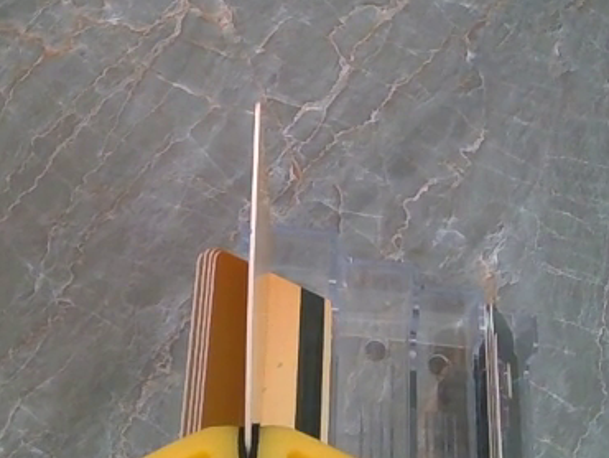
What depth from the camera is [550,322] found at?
254 mm

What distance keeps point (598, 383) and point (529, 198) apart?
0.07 m

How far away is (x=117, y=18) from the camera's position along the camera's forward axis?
0.932 feet

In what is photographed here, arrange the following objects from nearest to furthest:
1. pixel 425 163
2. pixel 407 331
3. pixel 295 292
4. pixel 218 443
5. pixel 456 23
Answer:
pixel 218 443 → pixel 295 292 → pixel 407 331 → pixel 425 163 → pixel 456 23

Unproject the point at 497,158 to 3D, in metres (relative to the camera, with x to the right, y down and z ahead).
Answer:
(0.079, -0.029, 0.274)

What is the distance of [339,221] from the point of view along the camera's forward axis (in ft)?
0.85

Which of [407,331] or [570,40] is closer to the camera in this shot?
[407,331]

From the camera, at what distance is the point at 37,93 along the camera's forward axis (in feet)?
0.88

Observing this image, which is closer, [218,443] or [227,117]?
[218,443]

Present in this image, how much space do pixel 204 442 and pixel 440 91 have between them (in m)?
0.23

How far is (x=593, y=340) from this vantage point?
0.829ft

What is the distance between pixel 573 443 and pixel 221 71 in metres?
0.20

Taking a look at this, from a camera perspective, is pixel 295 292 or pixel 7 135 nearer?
pixel 295 292

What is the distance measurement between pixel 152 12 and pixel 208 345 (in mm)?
201

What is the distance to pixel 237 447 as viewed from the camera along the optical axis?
0.08m

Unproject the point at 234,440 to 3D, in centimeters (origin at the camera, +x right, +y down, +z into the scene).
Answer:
(-0.9, 2.8, 8.5)

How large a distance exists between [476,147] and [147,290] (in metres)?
0.15

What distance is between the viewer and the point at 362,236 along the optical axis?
10.19 inches

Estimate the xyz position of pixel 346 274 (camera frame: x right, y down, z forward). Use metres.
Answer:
(0.016, 0.017, 0.253)

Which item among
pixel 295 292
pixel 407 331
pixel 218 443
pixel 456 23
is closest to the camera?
pixel 218 443

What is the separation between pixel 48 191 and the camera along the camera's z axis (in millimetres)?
255

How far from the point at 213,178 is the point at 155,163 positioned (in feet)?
0.08

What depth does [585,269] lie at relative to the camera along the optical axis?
0.26m
